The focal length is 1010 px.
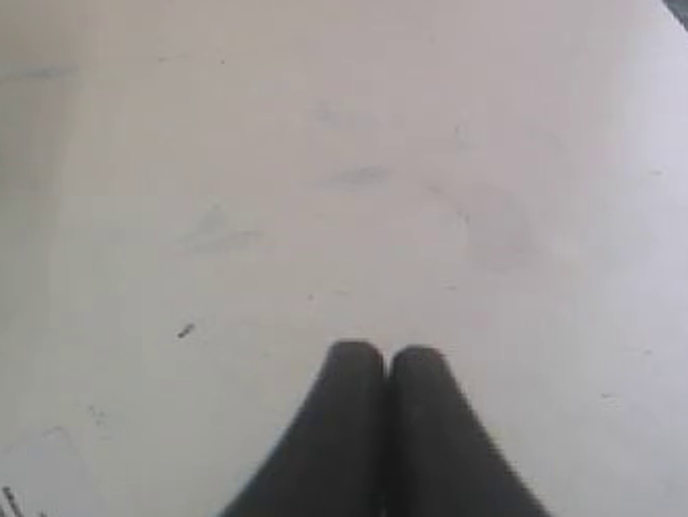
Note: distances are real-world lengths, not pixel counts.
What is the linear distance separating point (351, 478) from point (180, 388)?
0.828 ft

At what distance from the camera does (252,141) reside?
0.44 m

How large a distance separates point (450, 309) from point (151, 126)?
0.17m

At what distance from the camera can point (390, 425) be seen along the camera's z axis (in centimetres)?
9.8

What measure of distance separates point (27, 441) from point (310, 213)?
13.6 centimetres

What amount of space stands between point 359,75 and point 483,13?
0.300ft

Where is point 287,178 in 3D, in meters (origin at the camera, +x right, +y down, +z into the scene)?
(-0.023, -0.033, 0.419)

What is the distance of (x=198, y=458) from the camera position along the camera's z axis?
31.2cm

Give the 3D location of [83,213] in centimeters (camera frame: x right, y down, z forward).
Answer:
(-10.2, -1.8, 40.5)

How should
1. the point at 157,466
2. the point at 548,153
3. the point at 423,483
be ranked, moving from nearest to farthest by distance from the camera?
the point at 423,483, the point at 157,466, the point at 548,153

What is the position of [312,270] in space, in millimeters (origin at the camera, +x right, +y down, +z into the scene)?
(-12, 4, 376)

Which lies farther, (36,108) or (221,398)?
(36,108)

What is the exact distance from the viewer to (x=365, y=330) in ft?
1.15

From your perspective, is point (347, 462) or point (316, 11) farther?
point (316, 11)

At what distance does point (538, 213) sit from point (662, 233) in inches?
1.86

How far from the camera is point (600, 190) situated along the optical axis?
40.8 cm

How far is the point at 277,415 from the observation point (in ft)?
1.06

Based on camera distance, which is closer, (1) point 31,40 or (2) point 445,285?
(2) point 445,285

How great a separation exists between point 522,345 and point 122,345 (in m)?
0.13

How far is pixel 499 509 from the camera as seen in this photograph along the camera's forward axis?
0.09 meters

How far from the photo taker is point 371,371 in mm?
109

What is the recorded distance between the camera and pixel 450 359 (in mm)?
340

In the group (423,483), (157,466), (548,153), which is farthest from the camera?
(548,153)
